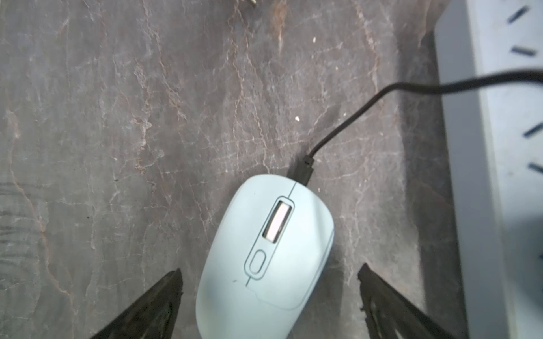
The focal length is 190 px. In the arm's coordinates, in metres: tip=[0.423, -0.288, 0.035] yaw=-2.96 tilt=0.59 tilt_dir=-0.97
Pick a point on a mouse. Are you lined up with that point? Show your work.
Mouse: pixel (265, 246)
Going straight down, the gripper lands at: (270, 278)
Error right in the image ~ -0.001 m
Error up in the image ~ 0.016 m
Image right, in the arm's axes = (cos(yaw), sin(yaw)) = (cos(-2.96), sin(-2.96)) = (-0.984, -0.181)
Image up, in the arm's axes = (-sin(yaw), cos(yaw)) = (0.181, -0.984)
Move = error right * image right + error up * image up = -0.001 * (-0.984, -0.181) + 0.016 * (0.181, -0.984) = (0.004, -0.016) m
New position = tip + move = (0.423, -0.288) + (0.004, -0.016) = (0.427, -0.304) m
Distance to move = sqrt(0.004**2 + (-0.016)**2) = 0.016 m
Lined up (within 0.02 m)? 0.016 < 0.02, so yes
